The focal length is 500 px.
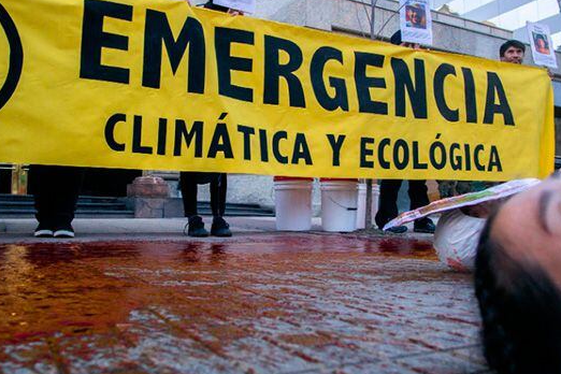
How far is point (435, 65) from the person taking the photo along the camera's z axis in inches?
213

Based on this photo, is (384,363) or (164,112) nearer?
(384,363)

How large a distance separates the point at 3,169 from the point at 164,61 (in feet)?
22.2

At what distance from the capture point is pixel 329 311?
177cm

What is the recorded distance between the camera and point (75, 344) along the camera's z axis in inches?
50.8

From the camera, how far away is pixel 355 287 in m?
2.28

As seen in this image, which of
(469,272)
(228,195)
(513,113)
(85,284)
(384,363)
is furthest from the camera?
(228,195)

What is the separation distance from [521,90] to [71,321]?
229 inches

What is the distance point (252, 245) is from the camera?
13.7 feet

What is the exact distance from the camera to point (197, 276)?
2.46 m

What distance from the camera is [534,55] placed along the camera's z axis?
6513 mm

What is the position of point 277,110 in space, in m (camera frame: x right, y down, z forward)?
(-0.02, -0.70, 4.62)

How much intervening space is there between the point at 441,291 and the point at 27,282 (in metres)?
1.79

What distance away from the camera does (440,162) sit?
17.5ft

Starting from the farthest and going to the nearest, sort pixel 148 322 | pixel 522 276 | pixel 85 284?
pixel 85 284 → pixel 148 322 → pixel 522 276

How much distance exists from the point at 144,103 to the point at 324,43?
187cm

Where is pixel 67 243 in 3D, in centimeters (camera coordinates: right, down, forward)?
(-165, 44, 391)

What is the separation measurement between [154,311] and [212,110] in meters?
2.86

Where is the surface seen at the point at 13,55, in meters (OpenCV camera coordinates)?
(-1.99, -0.98, 3.78)

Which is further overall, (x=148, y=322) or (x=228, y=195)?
(x=228, y=195)

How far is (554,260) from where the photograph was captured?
3.21ft

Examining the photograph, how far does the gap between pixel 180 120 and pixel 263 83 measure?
881 mm
